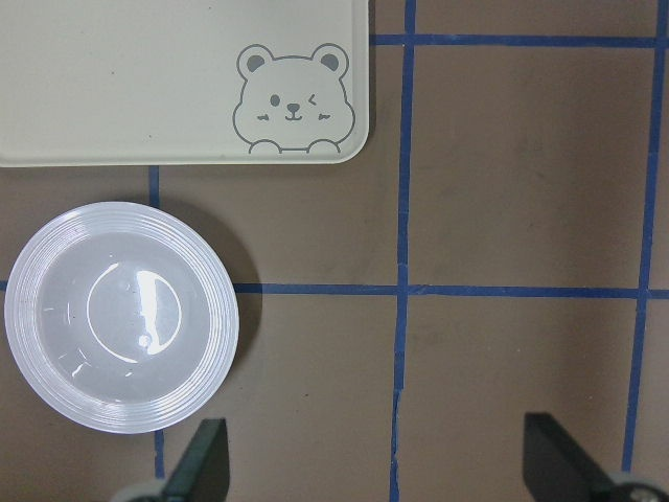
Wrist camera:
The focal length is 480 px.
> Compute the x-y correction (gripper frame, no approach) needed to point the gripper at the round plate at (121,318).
The in-plane displacement from the gripper axis to the round plate at (121,318) amounts to 22.8 centimetres to the left and 3.9 centimetres down.
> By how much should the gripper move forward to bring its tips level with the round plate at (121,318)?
Counting only the direction the gripper points, the round plate at (121,318) is ahead of the jaw tips by 32.2 centimetres.
